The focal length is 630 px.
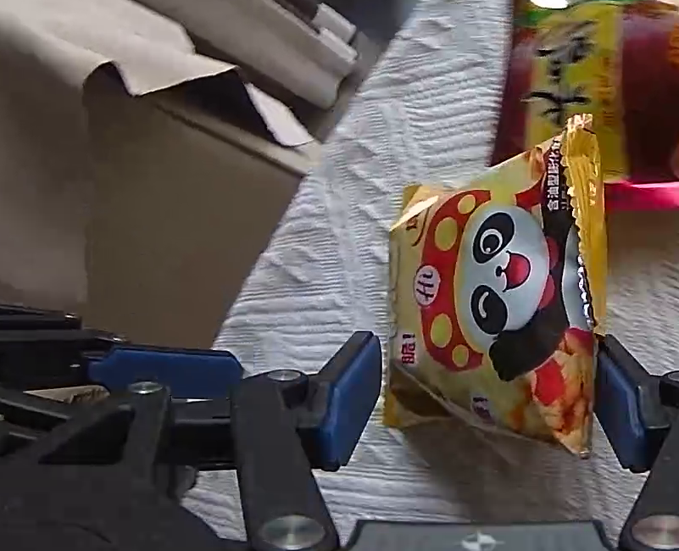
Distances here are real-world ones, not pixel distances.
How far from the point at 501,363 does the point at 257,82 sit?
2.884 feet

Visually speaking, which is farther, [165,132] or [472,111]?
[165,132]

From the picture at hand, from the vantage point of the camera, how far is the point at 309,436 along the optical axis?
95mm

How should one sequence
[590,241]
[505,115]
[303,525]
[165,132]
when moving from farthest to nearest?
1. [165,132]
2. [505,115]
3. [590,241]
4. [303,525]

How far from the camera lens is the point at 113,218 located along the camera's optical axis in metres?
0.490

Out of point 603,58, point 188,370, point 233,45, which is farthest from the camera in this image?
point 233,45

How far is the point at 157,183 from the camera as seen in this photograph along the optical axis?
49.8cm

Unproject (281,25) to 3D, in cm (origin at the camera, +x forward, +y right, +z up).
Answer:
(85.5, -9.4, 35.0)

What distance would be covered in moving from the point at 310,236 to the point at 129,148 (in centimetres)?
27.5

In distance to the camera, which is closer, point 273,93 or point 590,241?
point 590,241

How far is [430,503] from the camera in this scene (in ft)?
0.657

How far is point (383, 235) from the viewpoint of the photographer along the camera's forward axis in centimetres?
23.0

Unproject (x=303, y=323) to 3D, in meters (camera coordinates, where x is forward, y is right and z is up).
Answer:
(0.247, -0.014, -0.019)

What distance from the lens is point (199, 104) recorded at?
19.84 inches

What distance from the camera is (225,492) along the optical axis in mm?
261

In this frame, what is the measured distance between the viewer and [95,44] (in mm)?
394

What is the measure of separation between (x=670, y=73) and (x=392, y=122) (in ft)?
0.366

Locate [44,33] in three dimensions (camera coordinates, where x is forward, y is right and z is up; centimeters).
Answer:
(34.3, -19.0, 13.9)

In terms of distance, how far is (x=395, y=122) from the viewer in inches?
9.20

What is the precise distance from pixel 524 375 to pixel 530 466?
77 mm

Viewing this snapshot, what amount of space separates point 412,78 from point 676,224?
0.377 feet
